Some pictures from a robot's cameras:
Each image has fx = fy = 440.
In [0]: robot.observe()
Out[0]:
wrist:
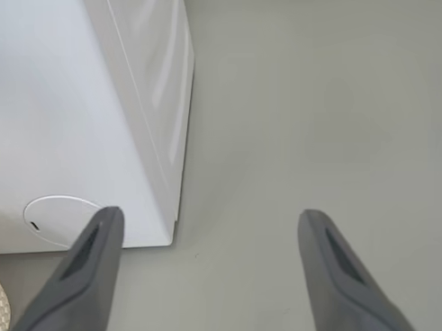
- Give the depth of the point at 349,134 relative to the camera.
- Approx. 24.7 in.
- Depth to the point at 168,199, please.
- Approx. 19.4 in.
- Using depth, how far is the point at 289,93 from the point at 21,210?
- Approx. 17.1 in.
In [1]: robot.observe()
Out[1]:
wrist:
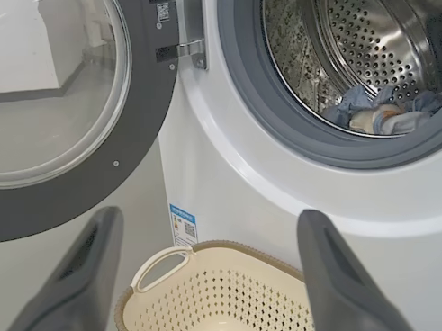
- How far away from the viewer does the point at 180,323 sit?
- Approx. 25.6 in.
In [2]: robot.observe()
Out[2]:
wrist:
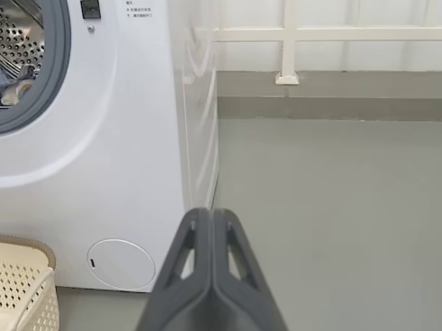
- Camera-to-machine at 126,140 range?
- Approx. 21.3 in.
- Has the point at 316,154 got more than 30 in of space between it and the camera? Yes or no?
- Yes.
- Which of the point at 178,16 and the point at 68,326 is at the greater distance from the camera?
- The point at 68,326.
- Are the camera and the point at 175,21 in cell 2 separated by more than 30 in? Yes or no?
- No.
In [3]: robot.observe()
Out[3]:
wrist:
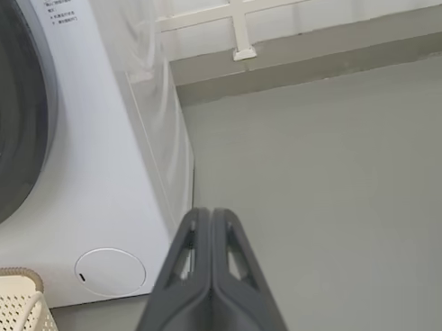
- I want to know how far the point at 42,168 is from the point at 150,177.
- Approx. 5.2 in.
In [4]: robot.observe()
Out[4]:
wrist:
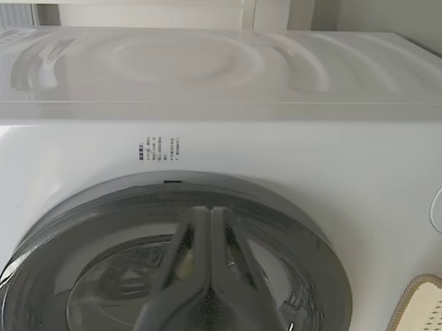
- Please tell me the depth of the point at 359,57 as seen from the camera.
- Approx. 25.3 in.
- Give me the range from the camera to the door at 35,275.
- Approx. 19.3 in.
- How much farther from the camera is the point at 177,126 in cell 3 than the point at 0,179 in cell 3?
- Approx. 11.7 in.
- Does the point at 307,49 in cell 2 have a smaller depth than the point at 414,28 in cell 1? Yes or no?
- No.
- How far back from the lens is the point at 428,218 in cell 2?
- Approx. 34.0 in.
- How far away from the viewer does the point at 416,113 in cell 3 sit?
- Approx. 39.4 in.
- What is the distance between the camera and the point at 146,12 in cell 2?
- Approx. 18.1 in.
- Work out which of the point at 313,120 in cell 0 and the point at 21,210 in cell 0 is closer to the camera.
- The point at 21,210 in cell 0.
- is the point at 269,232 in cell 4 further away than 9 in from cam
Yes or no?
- Yes.
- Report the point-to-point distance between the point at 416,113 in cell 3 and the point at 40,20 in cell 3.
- Approx. 32.9 in.
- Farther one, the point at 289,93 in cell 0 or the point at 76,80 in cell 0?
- The point at 289,93 in cell 0.
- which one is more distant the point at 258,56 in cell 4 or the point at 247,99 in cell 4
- The point at 258,56 in cell 4.
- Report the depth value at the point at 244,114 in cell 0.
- Approx. 27.0 in.
